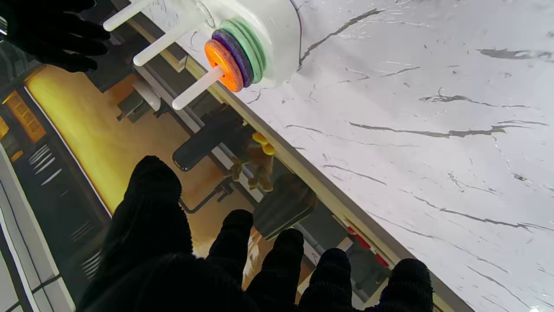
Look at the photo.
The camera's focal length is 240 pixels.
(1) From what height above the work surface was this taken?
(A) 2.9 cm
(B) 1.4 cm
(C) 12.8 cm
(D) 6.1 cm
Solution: C
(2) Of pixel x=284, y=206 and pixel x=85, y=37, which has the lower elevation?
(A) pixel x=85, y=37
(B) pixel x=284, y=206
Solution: B
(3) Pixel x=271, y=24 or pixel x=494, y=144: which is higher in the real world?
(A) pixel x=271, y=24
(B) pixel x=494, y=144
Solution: A
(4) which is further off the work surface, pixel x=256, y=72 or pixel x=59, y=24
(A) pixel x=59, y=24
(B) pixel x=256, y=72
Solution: A
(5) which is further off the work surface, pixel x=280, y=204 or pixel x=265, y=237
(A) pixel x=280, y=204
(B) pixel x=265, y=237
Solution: B
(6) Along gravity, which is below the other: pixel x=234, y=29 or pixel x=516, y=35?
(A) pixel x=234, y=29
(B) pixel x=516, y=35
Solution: B
